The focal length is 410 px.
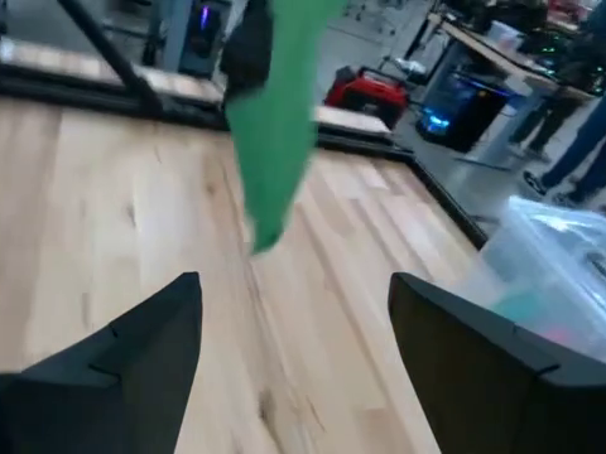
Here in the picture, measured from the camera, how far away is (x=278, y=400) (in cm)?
35.5

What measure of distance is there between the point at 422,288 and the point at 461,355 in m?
0.020

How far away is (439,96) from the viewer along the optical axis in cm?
362.8

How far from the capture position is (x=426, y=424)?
1.313ft

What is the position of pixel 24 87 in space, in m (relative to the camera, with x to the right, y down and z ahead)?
(-0.380, -0.191, 0.514)

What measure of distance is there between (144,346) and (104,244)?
0.383 m

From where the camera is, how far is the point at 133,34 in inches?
107.21

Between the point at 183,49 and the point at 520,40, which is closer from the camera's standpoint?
the point at 183,49

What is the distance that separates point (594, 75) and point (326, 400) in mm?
3941

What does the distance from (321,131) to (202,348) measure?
0.530 meters

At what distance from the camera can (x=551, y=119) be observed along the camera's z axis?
11.831 feet

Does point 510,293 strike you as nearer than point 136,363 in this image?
No

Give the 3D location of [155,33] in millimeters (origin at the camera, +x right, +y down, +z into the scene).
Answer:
(-1003, -1319, 2660)

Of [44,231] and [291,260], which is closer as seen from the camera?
[44,231]

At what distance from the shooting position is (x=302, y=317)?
437 mm

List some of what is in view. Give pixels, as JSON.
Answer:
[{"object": "bandage", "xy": [274, 126]}]

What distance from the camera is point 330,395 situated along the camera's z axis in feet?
1.250

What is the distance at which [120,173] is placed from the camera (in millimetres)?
488
